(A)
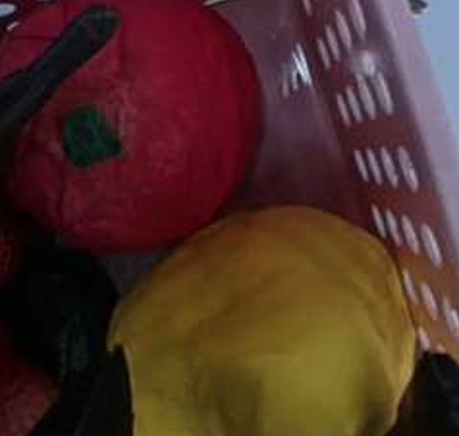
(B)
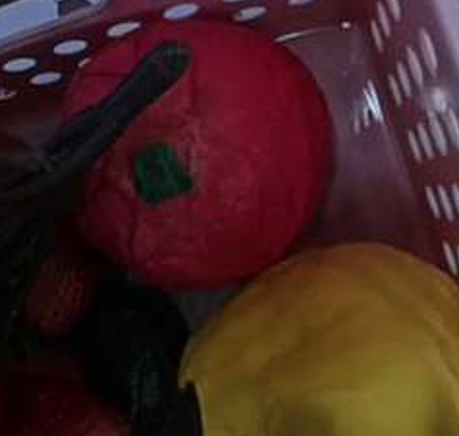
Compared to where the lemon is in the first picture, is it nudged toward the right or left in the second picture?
right
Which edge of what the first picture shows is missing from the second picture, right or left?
right
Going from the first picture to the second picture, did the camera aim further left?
yes
